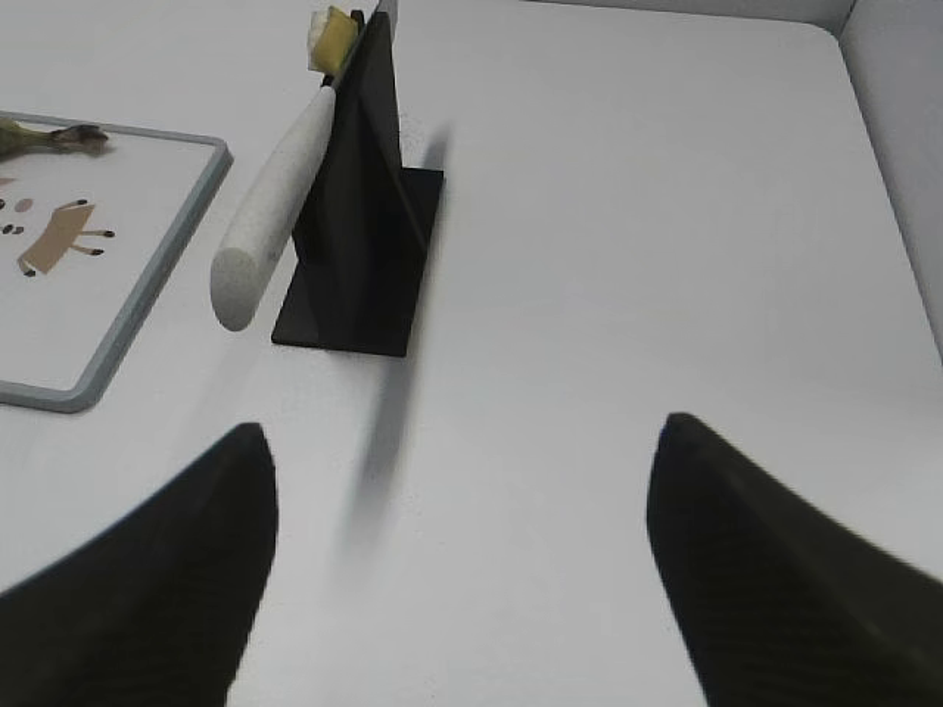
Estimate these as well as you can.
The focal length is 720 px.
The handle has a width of 2.1 centimetres.
